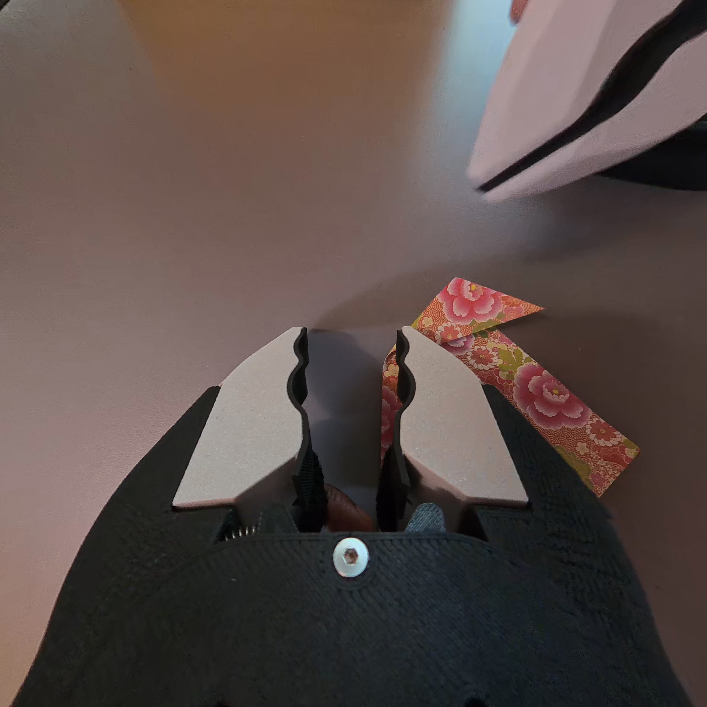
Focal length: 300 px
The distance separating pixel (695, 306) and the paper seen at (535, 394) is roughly 9.2 cm.
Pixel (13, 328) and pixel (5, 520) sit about 9.6 cm from each other.
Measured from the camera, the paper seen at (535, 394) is 13.5 cm away.
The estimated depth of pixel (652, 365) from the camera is 13.7 cm.
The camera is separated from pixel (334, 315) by 15.3 cm.
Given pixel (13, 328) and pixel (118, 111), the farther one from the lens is pixel (118, 111).
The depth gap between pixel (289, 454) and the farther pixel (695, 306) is 7.2 cm.
